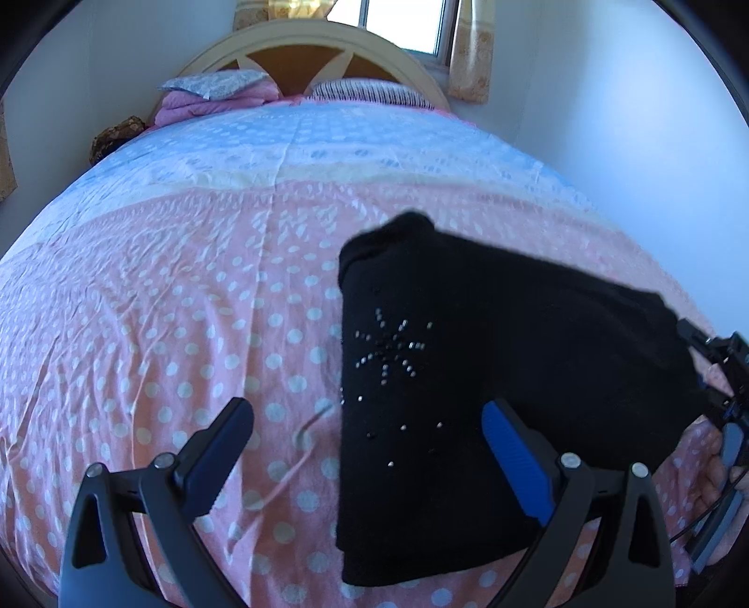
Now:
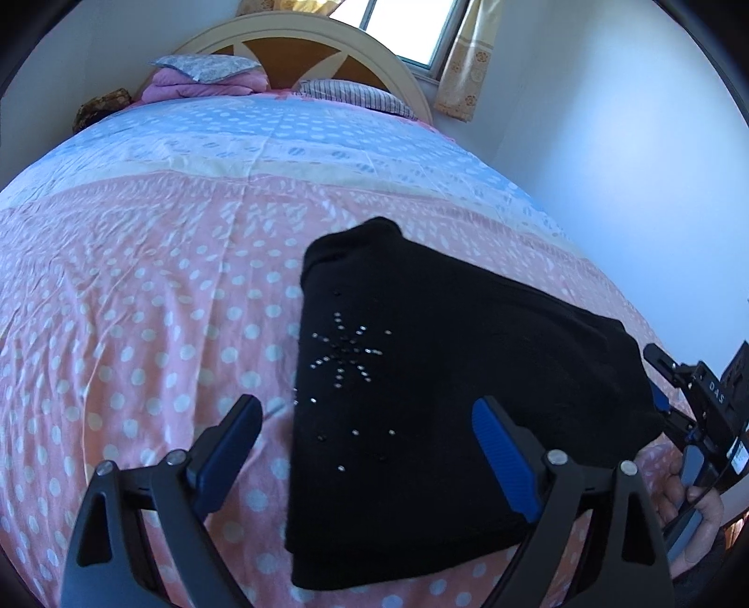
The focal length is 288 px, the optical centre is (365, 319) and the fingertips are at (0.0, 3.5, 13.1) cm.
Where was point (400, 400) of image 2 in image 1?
[449, 393]
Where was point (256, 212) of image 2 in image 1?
[287, 218]
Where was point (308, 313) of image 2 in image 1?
[349, 312]
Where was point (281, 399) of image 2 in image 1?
[328, 400]
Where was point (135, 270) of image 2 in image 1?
[173, 288]
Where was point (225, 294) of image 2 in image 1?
[265, 302]
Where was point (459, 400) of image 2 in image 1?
[507, 387]
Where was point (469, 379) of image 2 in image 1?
[517, 367]
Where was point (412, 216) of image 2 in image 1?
[443, 206]
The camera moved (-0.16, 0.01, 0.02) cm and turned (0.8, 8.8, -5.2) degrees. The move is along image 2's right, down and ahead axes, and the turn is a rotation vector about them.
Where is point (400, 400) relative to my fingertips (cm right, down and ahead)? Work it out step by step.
Match in image 1: (449, 393)
Lens distortion: small
Without the rotation = (449, 393) rotated by (-0.8, -8.8, 5.2) degrees = (396, 400)
Shift in x = 396 − 400 = -4 px, too small to triangulate
Depth ≈ 13.2 cm
Right of the camera ≈ 1.7 cm
Down from the camera ≈ 3.9 cm
Offset = (right, down, depth) − fingertips = (1.7, 3.9, 13.2) − (0.0, 3.5, 13.1) = (1.7, 0.4, 0.1) cm
Between the fingers? yes
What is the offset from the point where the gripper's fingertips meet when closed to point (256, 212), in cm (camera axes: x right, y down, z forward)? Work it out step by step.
Match in image 1: (287, 218)
Lens distortion: too large to triangulate
Depth ≈ 24.7 cm
Right of the camera ≈ -10.4 cm
Down from the camera ≈ -10.2 cm
Offset = (right, down, depth) − fingertips = (-10.4, -10.2, 24.7) − (0.0, 3.5, 13.1) = (-10.4, -13.7, 11.6) cm
Between the fingers? no
